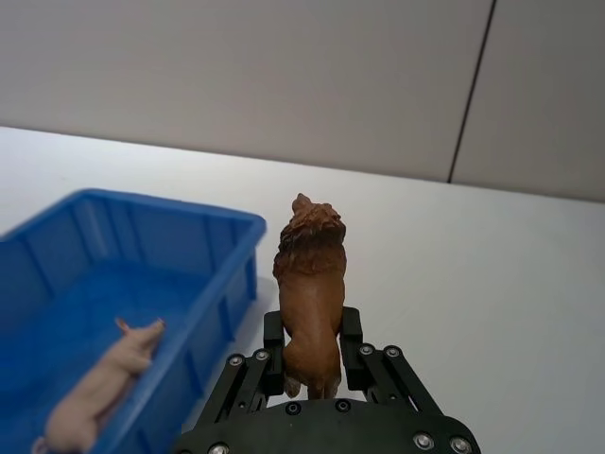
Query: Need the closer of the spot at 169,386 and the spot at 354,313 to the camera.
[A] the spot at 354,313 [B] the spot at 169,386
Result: [A]
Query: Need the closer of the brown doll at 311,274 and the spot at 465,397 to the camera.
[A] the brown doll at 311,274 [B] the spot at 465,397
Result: [A]
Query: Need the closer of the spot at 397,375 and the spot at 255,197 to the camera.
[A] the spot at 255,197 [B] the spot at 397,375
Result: [B]
